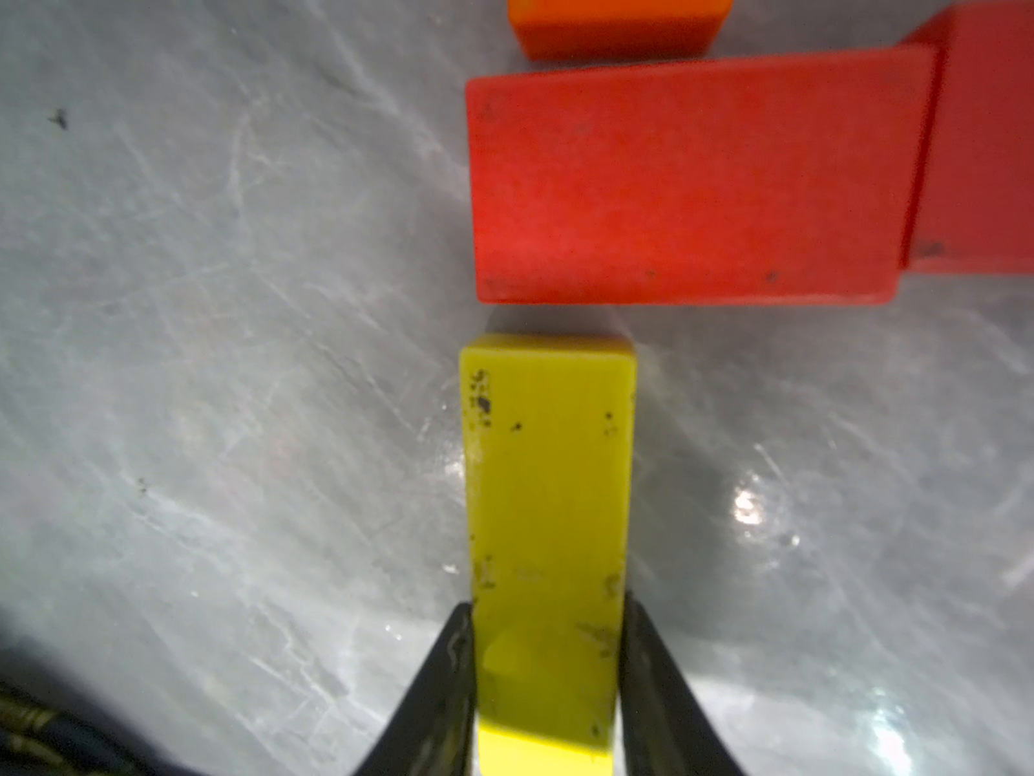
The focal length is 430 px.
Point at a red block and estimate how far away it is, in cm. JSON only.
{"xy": [687, 182], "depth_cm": 6.0}
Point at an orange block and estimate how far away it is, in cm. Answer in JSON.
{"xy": [562, 28], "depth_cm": 6.0}
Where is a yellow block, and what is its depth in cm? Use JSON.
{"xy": [545, 389], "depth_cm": 6.8}
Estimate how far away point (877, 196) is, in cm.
5.7
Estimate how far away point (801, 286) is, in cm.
6.1
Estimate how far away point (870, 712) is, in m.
0.093
